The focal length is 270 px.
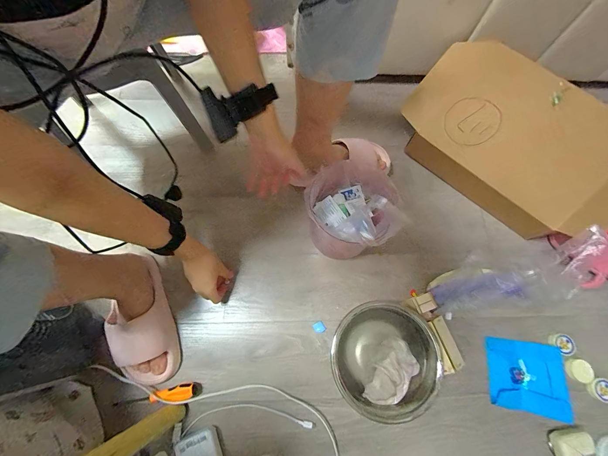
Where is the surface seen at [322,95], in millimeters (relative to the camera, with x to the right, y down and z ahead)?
(39, -285, 586)

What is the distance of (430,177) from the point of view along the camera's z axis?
27.19 inches

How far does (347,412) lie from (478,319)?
0.34 meters

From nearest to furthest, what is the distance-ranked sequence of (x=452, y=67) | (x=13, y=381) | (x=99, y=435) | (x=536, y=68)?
(x=13, y=381)
(x=99, y=435)
(x=536, y=68)
(x=452, y=67)

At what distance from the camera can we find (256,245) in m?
0.63

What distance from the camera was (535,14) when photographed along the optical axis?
0.69 m

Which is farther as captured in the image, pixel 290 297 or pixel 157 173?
pixel 157 173

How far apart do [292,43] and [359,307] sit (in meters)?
0.45

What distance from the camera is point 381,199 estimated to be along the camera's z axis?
47.3cm

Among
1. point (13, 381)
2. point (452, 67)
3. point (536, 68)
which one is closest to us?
point (13, 381)

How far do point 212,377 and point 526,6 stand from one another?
1.15 meters

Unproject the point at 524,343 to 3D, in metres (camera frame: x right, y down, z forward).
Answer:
(0.464, 0.243, 0.574)

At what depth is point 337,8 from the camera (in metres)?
0.33

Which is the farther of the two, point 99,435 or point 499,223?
point 499,223

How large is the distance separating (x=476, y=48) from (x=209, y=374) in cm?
96.5

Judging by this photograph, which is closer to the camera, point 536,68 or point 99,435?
point 99,435

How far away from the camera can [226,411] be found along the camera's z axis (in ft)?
1.72

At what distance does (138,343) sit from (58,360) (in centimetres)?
12.5

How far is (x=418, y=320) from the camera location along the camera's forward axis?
51.1 centimetres

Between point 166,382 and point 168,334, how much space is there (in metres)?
0.09

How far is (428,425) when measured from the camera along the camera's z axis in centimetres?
53.2

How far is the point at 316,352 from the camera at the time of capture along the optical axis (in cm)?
56.2

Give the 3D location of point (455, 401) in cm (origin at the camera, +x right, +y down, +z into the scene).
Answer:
(30.0, 34.4, 53.9)
